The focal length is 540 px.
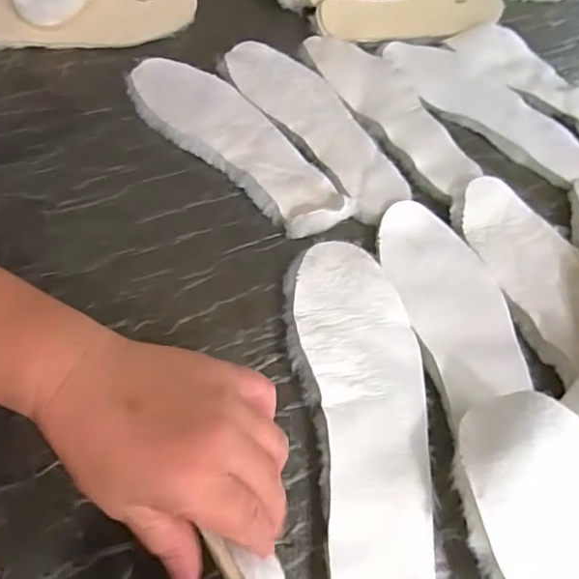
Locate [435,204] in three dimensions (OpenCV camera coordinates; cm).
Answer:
(14.0, -8.7, 54.1)

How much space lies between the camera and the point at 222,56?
58.2 centimetres

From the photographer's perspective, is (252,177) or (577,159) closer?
(252,177)

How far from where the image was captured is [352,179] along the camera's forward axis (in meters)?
0.526

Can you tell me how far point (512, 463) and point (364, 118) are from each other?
0.364m

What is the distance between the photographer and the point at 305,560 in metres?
0.373

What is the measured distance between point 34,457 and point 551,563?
320 millimetres

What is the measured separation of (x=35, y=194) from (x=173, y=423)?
309 millimetres

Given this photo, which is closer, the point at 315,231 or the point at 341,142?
the point at 315,231

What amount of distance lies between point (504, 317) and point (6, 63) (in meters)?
0.568

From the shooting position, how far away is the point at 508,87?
626 mm

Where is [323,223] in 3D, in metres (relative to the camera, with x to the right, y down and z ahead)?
(0.028, -0.062, 0.489)

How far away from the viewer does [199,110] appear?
535 mm

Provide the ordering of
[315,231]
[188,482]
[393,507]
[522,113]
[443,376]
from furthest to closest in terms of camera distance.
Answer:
[522,113] → [315,231] → [443,376] → [393,507] → [188,482]

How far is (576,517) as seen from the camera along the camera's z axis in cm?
37.8

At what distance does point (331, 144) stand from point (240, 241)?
149 mm

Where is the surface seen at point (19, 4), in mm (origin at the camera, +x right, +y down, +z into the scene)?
(-302, -317, 530)

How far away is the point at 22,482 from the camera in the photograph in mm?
354

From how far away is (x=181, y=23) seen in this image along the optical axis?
611mm

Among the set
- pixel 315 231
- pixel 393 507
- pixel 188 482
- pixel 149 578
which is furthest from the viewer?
pixel 315 231

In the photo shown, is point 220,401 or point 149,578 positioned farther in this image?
point 149,578

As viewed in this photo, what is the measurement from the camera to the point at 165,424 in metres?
0.258

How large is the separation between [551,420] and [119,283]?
0.322 m
